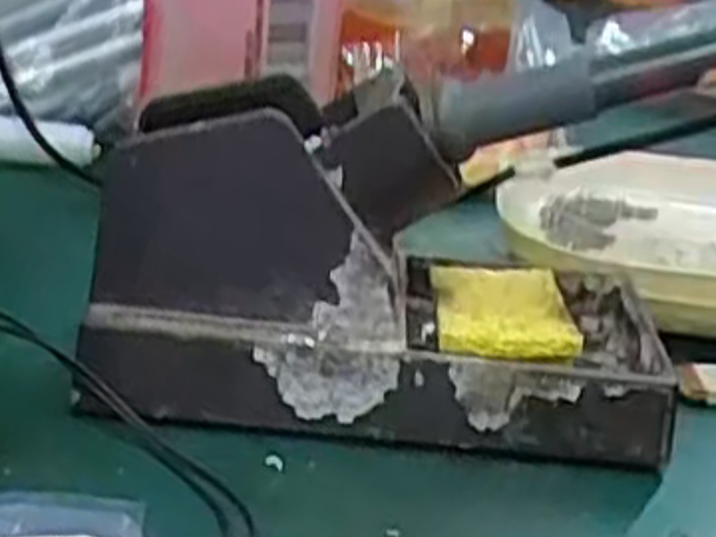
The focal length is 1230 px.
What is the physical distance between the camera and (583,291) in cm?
38.8

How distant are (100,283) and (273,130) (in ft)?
0.204

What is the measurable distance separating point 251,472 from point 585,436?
0.089 metres

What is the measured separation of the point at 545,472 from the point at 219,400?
0.089 m

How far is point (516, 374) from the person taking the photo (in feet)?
1.050

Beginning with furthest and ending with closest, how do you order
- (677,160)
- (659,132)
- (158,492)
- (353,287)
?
(677,160) > (659,132) > (353,287) > (158,492)

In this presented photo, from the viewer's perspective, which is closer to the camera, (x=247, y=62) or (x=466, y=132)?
(x=466, y=132)

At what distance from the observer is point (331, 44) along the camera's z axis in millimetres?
481

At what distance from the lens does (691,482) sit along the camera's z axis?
12.85 inches

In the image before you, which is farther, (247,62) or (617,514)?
(247,62)

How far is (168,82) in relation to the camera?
0.471 meters

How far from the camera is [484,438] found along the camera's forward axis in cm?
32.6

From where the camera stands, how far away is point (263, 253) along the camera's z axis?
32.4 cm

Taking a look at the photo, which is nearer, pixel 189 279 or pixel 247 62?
pixel 189 279

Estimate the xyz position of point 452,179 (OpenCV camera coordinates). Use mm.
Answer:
(25, -23, 324)

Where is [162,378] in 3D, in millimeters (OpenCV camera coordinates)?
(-51, 29, 324)

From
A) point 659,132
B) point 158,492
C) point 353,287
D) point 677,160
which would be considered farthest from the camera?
point 677,160

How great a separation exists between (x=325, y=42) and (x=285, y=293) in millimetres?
179

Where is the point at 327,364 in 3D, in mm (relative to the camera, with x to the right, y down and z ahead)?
(-8, 25, 320)

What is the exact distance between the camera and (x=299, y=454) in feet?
1.050

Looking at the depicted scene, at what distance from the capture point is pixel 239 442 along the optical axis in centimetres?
32.0

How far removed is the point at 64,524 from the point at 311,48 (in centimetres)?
26.5

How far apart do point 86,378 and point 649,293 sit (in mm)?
181
